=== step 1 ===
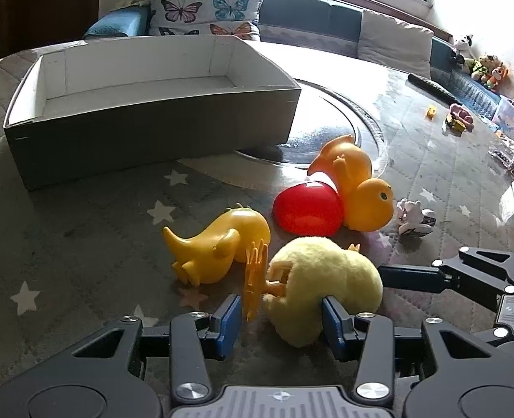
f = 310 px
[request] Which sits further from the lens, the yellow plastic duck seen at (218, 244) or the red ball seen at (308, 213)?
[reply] red ball
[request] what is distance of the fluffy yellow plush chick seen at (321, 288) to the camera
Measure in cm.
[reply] 14.5
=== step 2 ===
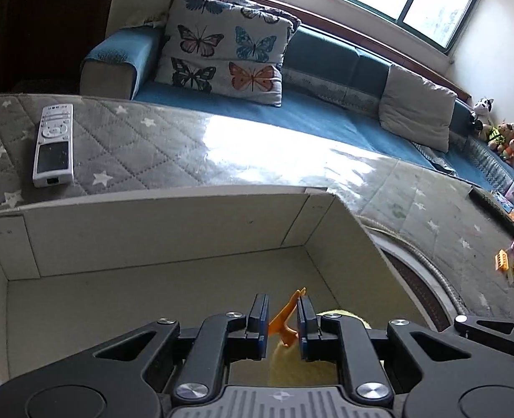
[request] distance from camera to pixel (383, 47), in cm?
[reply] 186.0
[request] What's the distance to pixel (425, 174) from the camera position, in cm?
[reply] 55.4
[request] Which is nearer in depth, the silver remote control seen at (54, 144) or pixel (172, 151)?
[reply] silver remote control seen at (54, 144)
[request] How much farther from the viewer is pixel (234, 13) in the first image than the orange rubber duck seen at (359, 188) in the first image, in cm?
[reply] 120.2
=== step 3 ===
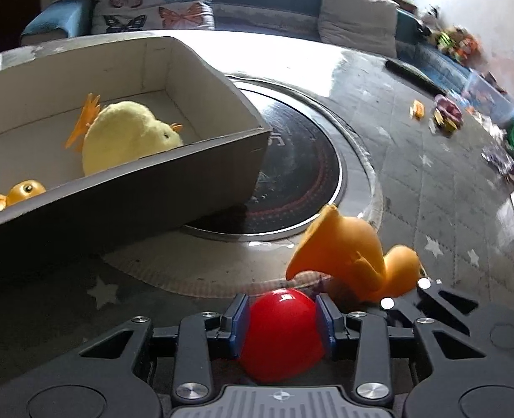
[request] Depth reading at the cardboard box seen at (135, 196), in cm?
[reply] 16.0
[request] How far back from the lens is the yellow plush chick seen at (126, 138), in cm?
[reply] 18.9
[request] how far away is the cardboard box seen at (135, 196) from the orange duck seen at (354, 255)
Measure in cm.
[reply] 12.7
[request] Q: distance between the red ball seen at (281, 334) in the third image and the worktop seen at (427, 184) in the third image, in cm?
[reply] 27.9
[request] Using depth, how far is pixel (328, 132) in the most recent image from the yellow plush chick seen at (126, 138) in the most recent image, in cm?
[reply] 22.9
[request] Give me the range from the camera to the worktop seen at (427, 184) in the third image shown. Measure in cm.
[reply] 31.9
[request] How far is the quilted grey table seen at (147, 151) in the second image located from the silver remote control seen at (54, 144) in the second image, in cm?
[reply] 11.2
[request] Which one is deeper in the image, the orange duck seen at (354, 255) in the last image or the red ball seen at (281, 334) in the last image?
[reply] orange duck
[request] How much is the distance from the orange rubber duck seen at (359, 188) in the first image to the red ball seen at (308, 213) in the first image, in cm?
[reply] 4.6
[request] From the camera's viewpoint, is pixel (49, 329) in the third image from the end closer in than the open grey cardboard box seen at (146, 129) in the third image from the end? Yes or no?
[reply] Yes
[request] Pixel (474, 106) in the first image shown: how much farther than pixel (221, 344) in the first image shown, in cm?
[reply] 165.2
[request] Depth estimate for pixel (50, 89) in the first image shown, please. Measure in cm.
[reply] 31.3
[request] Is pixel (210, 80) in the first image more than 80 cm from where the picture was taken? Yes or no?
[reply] No
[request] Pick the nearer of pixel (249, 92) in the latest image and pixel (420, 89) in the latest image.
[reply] pixel (249, 92) in the latest image
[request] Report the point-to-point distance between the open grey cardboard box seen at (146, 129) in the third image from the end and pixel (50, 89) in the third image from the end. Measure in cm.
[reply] 21.2
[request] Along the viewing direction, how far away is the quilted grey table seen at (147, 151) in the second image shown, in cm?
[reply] 34.1
